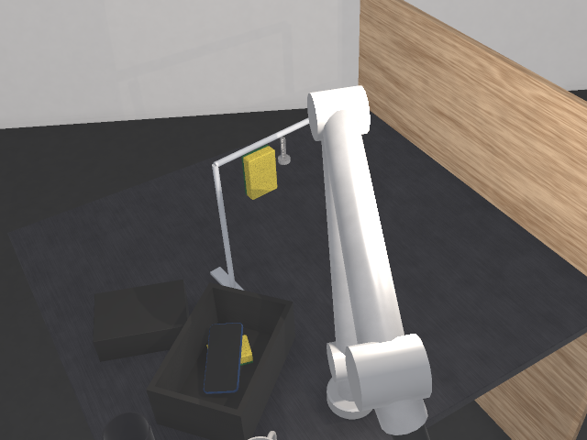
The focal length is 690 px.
**Question:** Taking depth into account, what's the distance between the phone @ <223, 358> and the sponge @ <260, 171>?
(A) 1.0 metres
(B) 0.4 metres
(C) 0.3 metres
(D) 0.6 metres
**Answer:** (B) 0.4 metres

**Question:** Okay, point <273, 144> versus the phone @ <223, 358>: which one's closer to the camera?
(A) point <273, 144>
(B) the phone @ <223, 358>
**Answer:** (B) the phone @ <223, 358>

**Question:** Tell me the distance between the camera and point <255, 181>.
(A) 2.7 metres
(B) 1.5 metres
(C) 8.7 metres
(D) 4.9 metres
**Answer:** (B) 1.5 metres

**Question:** What's the depth to the sponge @ <260, 171>?
(A) 2.4 metres
(B) 0.9 metres
(C) 1.5 metres
**Answer:** (C) 1.5 metres

**Question:** Point <324, 272> to point <255, 181>, how far?
(A) 0.8 metres
(B) 0.4 metres
**Answer:** (B) 0.4 metres

**Question:** which is deeper point <324, 272> or point <376, 71>
(A) point <376, 71>
(B) point <324, 272>
**Answer:** (A) point <376, 71>

**Question:** Does point <124, 282> sit beyond the 1 metre mark from the camera?
(A) Yes
(B) No
**Answer:** (A) Yes

